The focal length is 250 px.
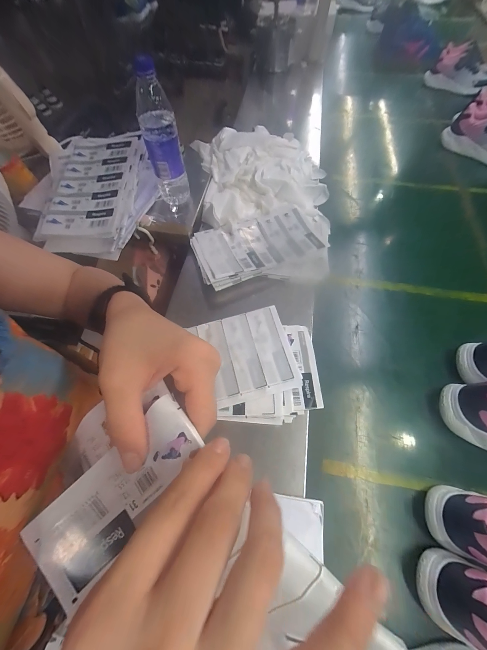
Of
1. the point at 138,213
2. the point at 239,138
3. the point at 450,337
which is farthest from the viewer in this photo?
the point at 239,138

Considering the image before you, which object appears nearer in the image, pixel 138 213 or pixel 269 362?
pixel 269 362

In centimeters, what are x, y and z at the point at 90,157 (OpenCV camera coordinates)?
(-30.7, -33.6, 50.7)

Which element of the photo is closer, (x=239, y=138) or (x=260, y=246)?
(x=260, y=246)

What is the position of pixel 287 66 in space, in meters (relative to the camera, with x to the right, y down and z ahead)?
(0.153, -0.889, 0.867)

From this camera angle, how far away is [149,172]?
1.858 ft

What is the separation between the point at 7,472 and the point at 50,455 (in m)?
0.03

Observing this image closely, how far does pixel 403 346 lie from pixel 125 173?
0.60 meters

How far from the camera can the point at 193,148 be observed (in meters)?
0.66

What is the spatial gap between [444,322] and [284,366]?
0.32m

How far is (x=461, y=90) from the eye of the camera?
882mm

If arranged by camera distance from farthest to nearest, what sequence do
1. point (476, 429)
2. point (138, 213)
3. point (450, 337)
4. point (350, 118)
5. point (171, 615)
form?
point (350, 118) → point (138, 213) → point (450, 337) → point (476, 429) → point (171, 615)

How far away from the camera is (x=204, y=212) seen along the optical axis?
57.4cm

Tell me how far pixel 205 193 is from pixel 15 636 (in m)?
0.67

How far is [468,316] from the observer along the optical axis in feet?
1.58

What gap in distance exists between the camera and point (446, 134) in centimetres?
73.5

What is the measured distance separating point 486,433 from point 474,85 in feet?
3.85

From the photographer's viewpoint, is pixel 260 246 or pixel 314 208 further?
pixel 314 208

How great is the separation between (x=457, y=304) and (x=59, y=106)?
2.23 m

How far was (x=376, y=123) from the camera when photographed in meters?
0.78

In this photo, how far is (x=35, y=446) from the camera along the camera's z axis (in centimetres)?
16.8

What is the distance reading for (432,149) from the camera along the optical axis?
77.2 centimetres

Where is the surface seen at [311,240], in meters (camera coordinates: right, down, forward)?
(0.139, -0.172, 0.513)
